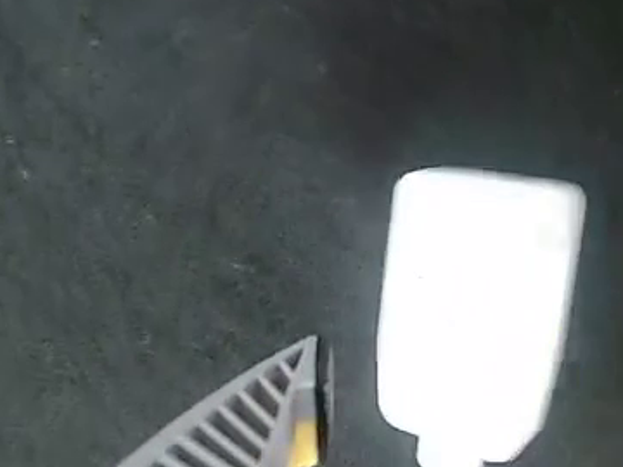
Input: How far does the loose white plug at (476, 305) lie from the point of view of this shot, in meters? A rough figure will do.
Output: Estimated at 0.12 meters.
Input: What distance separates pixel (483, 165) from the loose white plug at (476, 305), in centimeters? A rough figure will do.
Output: Around 4 centimeters, point to point.
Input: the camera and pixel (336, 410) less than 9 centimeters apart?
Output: no
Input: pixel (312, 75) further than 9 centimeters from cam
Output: yes
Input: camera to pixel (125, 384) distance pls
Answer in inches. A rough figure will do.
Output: It's roughly 7 inches from the lens.
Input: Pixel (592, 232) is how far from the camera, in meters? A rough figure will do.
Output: That's 0.15 meters.
